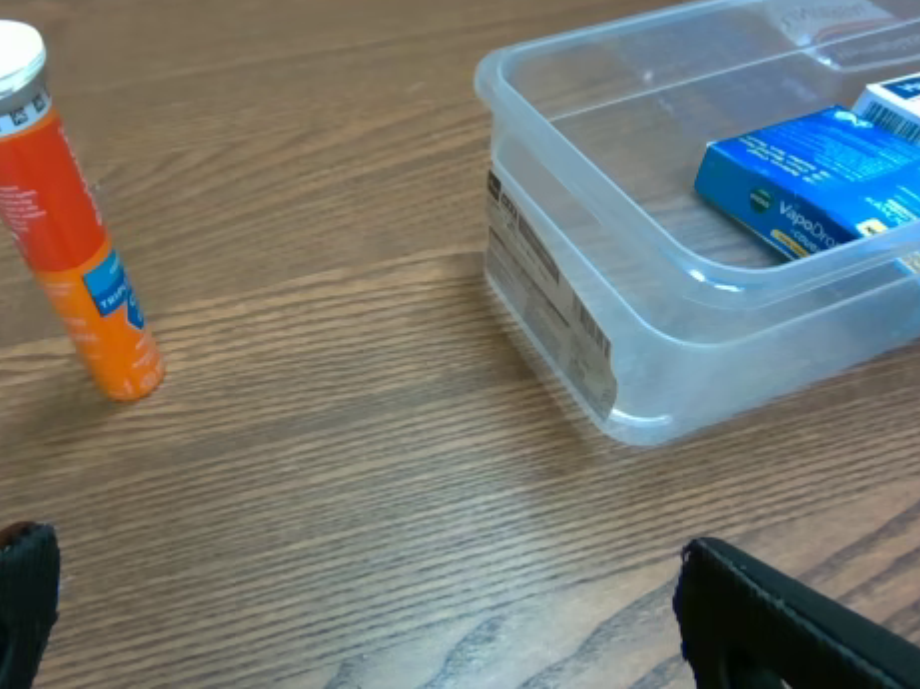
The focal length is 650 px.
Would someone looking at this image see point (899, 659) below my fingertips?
yes

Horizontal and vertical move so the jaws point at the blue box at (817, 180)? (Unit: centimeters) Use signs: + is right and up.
(19.7, 0.8)

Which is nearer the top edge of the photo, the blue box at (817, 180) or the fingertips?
the blue box at (817, 180)

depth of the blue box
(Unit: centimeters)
28.0

